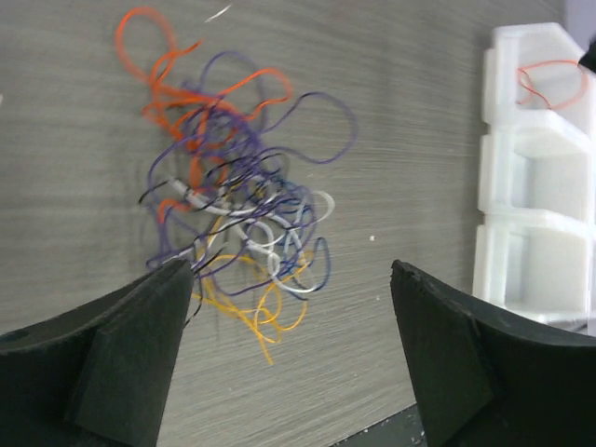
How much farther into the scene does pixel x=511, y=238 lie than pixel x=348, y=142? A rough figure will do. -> 0.17 m
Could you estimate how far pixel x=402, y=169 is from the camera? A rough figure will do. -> 0.40 m
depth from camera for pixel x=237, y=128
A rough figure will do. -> 0.28 m
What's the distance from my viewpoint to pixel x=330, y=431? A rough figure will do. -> 0.33 m
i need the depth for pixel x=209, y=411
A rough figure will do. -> 0.27 m
